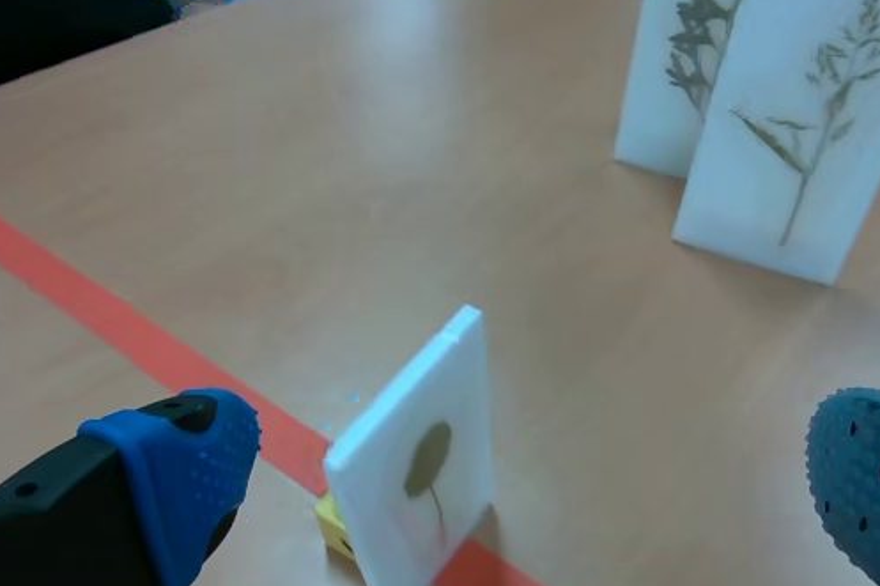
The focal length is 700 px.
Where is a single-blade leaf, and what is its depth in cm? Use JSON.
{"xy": [422, 470], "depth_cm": 18.0}
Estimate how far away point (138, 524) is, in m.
0.09
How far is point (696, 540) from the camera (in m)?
0.23
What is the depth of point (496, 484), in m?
0.24
